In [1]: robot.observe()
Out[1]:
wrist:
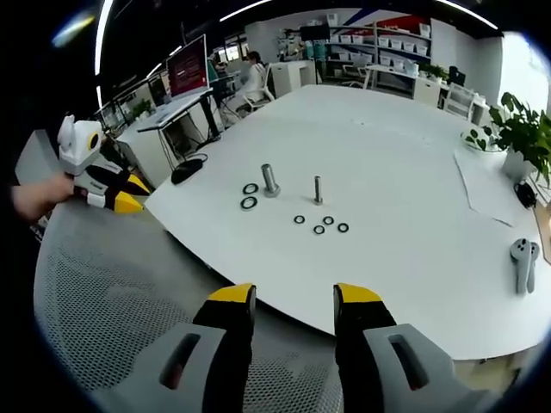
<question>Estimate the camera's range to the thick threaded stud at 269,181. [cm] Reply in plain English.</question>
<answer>33.6 centimeters from the camera.</answer>
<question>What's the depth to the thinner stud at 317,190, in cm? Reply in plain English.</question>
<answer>I'd estimate 30.7 centimeters.</answer>
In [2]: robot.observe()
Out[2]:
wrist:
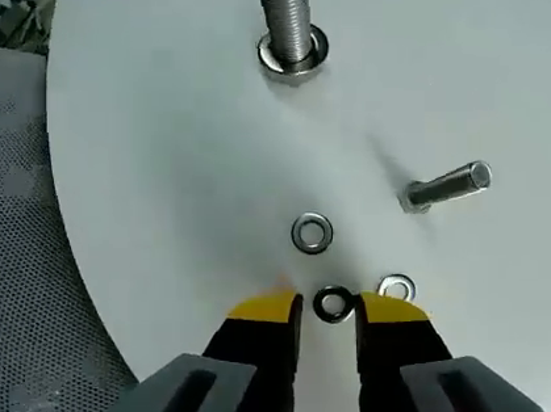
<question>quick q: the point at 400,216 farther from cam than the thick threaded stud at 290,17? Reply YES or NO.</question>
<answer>YES</answer>
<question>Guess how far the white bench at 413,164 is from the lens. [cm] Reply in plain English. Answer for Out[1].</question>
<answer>I'd say 36.6 centimeters.</answer>
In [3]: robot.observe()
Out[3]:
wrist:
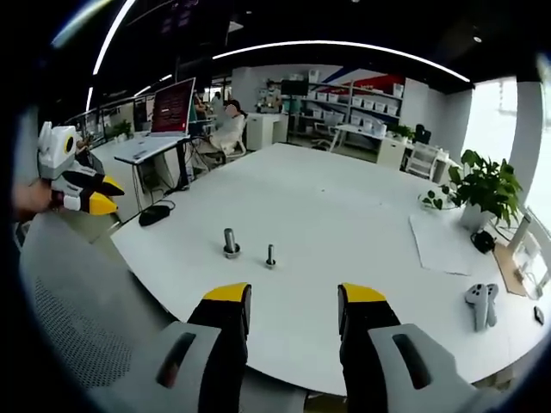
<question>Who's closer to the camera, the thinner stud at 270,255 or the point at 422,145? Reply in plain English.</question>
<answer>The thinner stud at 270,255 is closer to the camera.</answer>
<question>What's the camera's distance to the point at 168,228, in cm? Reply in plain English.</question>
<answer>Approximately 40.9 centimeters.</answer>
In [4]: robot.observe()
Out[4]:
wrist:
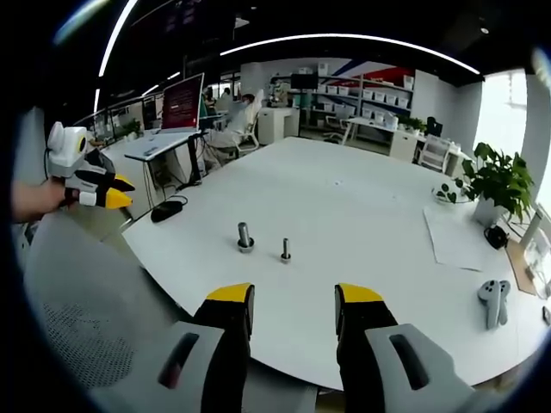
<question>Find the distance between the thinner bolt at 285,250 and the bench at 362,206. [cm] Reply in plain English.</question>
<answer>Looks like 30.7 centimeters.</answer>
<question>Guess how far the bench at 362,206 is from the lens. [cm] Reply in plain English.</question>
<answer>Somewhere near 51.6 centimeters.</answer>
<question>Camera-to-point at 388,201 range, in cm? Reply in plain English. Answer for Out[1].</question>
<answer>Estimated at 30.7 centimeters.</answer>
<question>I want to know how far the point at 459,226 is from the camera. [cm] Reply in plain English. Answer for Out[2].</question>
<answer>Looks like 12.0 centimeters.</answer>
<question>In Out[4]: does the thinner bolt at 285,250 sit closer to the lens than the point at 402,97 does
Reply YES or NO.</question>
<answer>YES</answer>
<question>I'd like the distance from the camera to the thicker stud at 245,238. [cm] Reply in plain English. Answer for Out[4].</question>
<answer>About 35.2 centimeters.</answer>
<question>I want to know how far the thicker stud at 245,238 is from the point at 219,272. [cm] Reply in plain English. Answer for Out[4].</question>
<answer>Around 8.8 centimeters, point to point.</answer>
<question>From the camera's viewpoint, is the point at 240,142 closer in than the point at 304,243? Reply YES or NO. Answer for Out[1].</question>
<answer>NO</answer>
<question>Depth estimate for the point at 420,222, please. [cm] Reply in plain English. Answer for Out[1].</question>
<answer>Somewhere near 26.2 centimeters.</answer>
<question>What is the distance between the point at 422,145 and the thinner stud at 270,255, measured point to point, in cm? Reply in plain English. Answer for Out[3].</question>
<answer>roughly 344.4 centimeters</answer>
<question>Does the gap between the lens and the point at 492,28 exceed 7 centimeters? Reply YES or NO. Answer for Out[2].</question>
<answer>YES</answer>
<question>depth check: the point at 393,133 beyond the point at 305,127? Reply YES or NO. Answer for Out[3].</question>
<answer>NO</answer>
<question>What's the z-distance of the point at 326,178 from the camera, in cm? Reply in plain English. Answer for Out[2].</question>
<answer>13.3 centimeters or so.</answer>
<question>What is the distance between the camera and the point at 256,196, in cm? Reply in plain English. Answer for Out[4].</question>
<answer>It's roughly 55.4 centimeters from the lens.</answer>
